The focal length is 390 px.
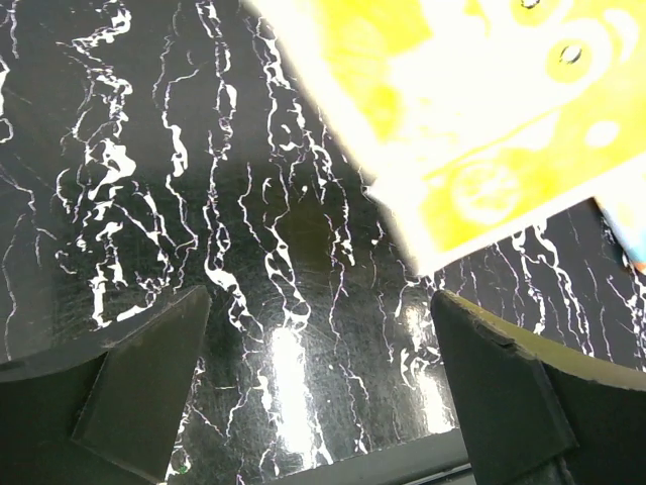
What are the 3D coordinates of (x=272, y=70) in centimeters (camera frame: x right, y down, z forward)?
(-5.6, -18.9, 42.1)

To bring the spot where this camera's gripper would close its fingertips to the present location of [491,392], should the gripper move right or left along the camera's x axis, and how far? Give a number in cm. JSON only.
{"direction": "right", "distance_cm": 4.4}

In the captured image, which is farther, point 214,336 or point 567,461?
point 214,336

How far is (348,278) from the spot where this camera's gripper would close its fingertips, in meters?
0.24

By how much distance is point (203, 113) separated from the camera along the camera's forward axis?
386 mm

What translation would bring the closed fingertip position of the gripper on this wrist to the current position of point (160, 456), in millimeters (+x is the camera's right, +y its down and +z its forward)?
(-44, 39, -41)

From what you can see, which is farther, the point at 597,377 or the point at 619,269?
the point at 619,269

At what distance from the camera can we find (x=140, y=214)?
346 millimetres

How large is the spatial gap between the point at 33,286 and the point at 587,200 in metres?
0.63

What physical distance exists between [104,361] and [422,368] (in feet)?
1.17

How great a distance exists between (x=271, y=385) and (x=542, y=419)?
0.30 m

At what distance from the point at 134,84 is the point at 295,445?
364mm

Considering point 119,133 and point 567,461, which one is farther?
point 119,133

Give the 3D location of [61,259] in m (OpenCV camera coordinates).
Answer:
(-0.216, 0.010, 0.319)

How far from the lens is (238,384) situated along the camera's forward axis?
338 mm

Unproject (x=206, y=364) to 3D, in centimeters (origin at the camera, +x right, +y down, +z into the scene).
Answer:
(-10.0, 10.0, 33.4)

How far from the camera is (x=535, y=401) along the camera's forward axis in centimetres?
7.8

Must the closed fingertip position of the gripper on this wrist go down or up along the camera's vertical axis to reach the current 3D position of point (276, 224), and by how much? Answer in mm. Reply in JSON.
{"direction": "up", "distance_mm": 40}

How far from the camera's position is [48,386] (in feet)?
0.21

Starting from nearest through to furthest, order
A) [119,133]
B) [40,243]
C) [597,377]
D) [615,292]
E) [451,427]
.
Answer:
[597,377]
[40,243]
[119,133]
[451,427]
[615,292]

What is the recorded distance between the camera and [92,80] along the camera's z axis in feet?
1.18

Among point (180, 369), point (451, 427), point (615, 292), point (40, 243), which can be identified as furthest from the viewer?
point (615, 292)

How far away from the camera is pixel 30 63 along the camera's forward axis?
348mm

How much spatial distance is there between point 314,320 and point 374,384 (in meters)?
0.08

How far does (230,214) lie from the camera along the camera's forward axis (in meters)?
0.37

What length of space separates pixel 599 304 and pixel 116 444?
0.56m

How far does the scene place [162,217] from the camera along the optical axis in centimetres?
35.1
